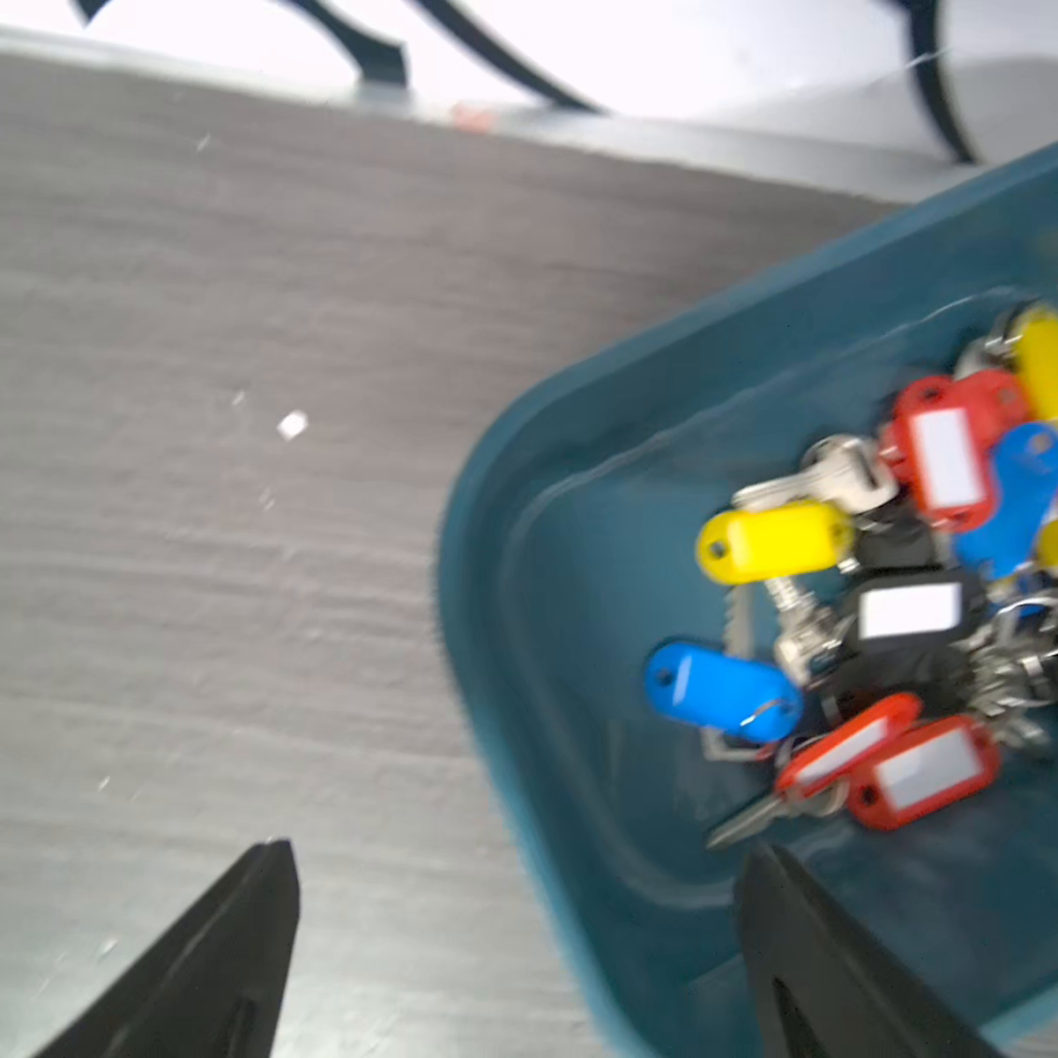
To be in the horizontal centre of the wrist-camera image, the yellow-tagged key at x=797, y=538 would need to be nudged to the left.
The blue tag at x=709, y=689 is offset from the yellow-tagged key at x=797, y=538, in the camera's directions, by 31mm left, 46mm down and 4mm back.
